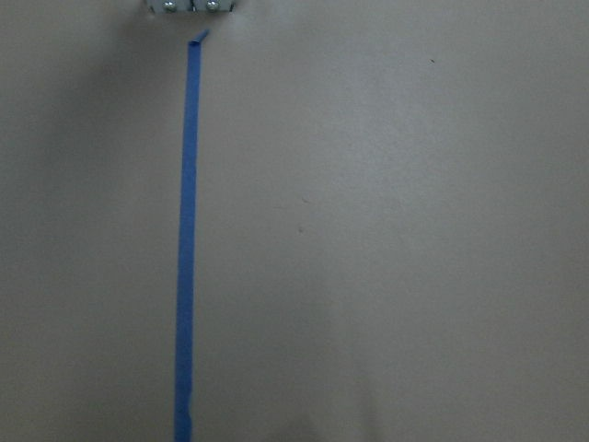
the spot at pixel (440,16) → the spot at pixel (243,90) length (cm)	17.8
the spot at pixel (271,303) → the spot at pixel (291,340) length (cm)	2.5
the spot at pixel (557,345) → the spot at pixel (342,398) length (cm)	13.6
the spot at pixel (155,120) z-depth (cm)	30.7
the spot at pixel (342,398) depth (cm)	24.4
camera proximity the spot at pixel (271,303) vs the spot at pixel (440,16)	spot at pixel (271,303)
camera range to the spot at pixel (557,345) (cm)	25.9
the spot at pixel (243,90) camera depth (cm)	31.8
